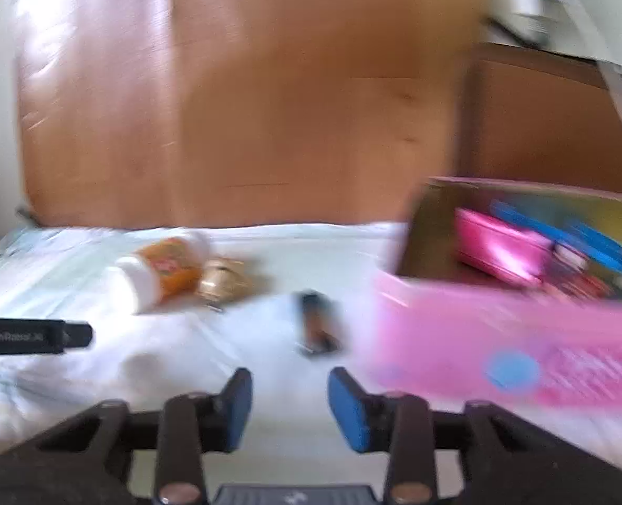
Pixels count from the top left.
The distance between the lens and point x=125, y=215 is 56.6 cm.
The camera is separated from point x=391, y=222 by 52.2 cm.
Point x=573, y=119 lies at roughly 40.8 cm from the camera.
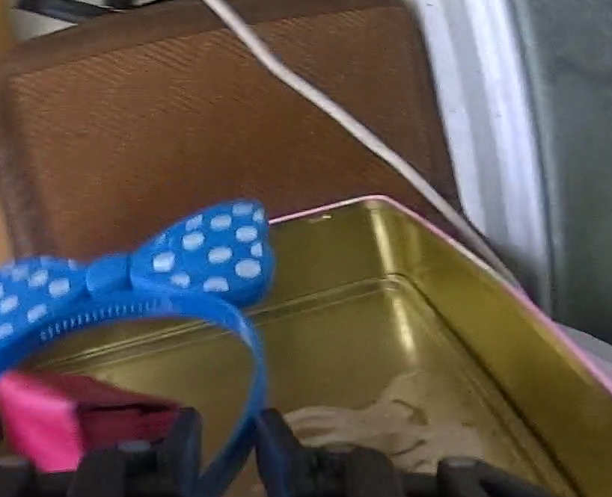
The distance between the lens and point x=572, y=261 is 42.0 cm.
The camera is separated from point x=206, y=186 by 40.8 cm.
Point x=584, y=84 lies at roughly 34.2 cm from the camera.
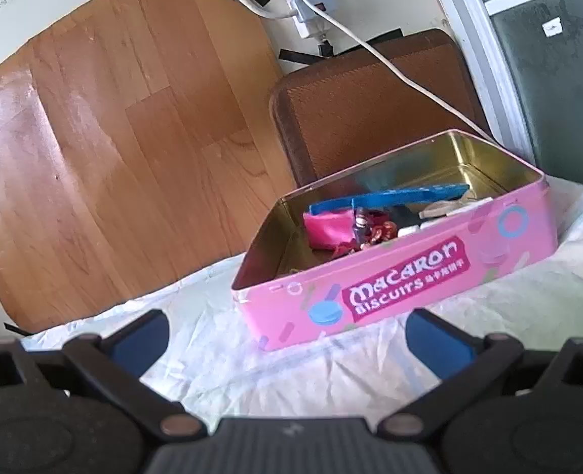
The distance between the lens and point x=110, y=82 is 55.0 cm.
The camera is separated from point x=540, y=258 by 27.7 cm.
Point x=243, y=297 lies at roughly 33.0 cm from the camera.
